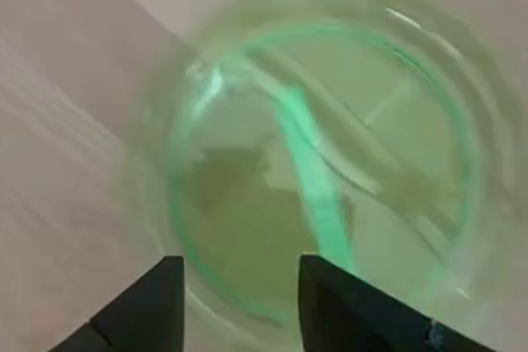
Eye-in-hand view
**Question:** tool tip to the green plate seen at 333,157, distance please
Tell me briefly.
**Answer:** The distance from the fingertips to the green plate seen at 333,157 is 11.0 centimeters.

